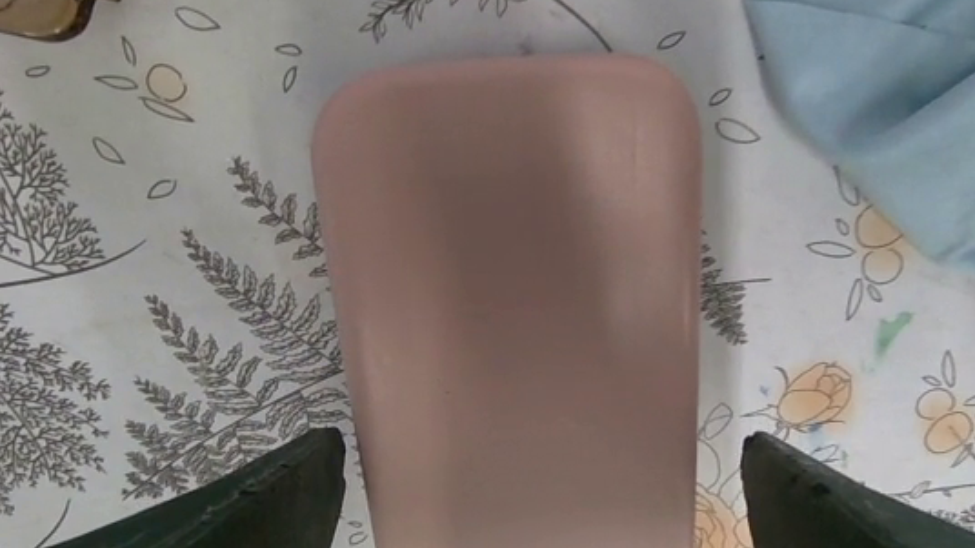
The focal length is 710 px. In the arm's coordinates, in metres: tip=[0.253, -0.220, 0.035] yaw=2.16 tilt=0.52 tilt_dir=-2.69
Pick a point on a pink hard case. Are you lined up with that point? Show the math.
Pink hard case: at (508, 403)
Going straight down, the gripper lands at: (539, 446)
Offset right in the picture ~ -0.006 m
Offset up in the picture ~ 0.014 m
Picture right, in the arm's axes = (cos(yaw), sin(yaw)) = (cos(2.16), sin(2.16)) = (-0.556, 0.831)
Picture up, in the arm's axes = (-sin(yaw), cos(yaw)) = (-0.831, -0.556)
Move = offset right * picture right + offset up * picture up = -0.006 * (-0.556, 0.831) + 0.014 * (-0.831, -0.556) = (-0.008, -0.013) m
Target = tip + move = (0.253, -0.220) + (-0.008, -0.013) = (0.245, -0.233) m
Distance to move = sqrt((-0.008)**2 + (-0.013)**2) = 0.015 m
Lined up (within 0.02 m)? 0.015 < 0.02, so yes
